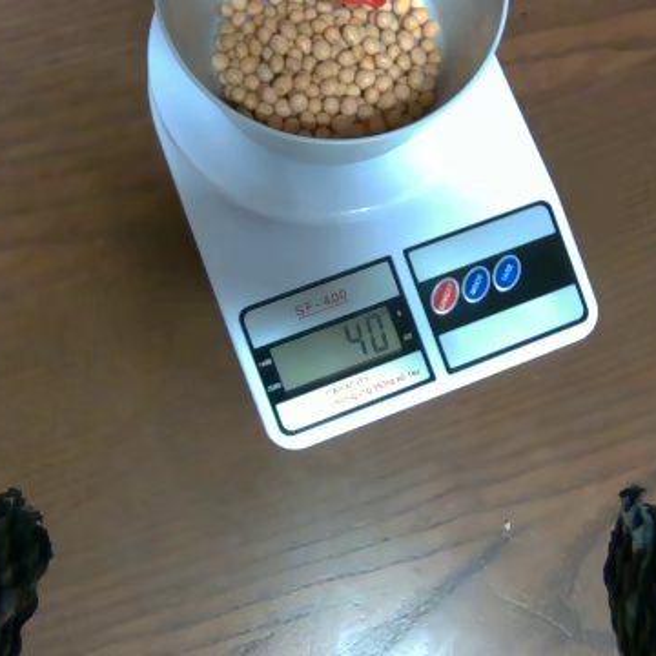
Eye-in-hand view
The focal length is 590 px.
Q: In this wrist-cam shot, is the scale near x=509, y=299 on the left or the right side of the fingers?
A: Going by the photo, right.
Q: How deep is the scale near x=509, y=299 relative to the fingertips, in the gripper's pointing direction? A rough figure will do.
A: Estimated 17 cm.
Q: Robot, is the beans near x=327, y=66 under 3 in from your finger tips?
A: no
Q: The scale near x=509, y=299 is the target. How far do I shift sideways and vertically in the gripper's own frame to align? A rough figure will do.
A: It's 8 cm right and 3 cm down in the gripper's frame.
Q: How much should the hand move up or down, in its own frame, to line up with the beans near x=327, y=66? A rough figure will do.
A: For the arm to point straight at the beans near x=327, y=66, its up/down shift in the gripper frame is 6 cm up.
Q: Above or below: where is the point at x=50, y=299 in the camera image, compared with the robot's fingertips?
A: The point at x=50, y=299 appears above the robot's fingertips in the camera image.
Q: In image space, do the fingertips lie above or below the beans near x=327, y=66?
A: The fingertips appear below the beans near x=327, y=66 in the picture.
